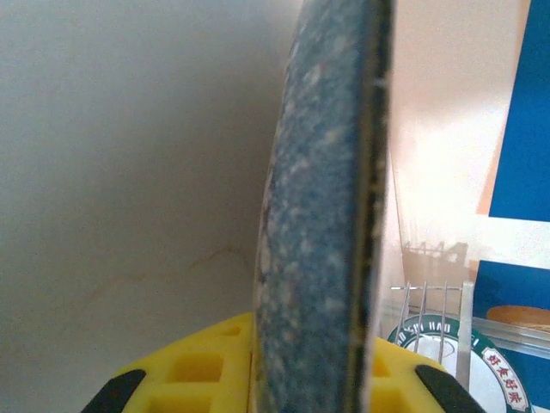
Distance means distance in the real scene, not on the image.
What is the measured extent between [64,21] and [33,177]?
37 mm

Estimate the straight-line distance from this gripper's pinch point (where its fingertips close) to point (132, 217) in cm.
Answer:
5.4

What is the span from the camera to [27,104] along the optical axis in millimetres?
73

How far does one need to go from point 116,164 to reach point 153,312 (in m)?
0.049

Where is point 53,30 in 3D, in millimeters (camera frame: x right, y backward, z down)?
(-51, -77, -40)

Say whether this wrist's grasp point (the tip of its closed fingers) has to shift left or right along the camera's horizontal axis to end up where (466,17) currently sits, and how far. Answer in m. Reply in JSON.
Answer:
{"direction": "right", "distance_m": 0.174}

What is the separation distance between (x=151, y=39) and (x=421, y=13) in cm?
30.9

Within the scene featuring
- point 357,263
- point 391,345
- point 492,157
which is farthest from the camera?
point 492,157

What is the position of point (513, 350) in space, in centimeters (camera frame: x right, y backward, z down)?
(51.7, -72.7, 31.4)

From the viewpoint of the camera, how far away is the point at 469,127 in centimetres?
39.3

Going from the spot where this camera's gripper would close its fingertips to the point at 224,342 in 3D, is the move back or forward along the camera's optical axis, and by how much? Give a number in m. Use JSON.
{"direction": "back", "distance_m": 0.019}

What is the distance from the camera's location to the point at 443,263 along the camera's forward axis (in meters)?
0.633

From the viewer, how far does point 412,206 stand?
0.535m

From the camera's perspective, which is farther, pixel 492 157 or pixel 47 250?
pixel 492 157

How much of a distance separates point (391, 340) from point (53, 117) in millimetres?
483

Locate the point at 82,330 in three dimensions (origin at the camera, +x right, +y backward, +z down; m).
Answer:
(-0.051, -0.089, 0.033)

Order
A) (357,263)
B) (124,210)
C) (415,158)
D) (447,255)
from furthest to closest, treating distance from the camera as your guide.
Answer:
(447,255)
(415,158)
(124,210)
(357,263)

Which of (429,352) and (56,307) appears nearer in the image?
(56,307)

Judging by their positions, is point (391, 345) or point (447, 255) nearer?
point (391, 345)

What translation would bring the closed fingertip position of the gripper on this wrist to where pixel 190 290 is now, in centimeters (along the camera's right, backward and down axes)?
(-3.3, -3.2, -0.4)

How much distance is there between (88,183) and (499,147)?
1.476 feet

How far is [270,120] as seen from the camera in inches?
6.48

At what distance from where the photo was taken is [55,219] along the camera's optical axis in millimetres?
81

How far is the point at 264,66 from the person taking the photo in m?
0.156

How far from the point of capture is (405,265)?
0.681 metres

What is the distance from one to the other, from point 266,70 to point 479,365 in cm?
49.1

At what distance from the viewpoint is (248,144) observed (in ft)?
0.494
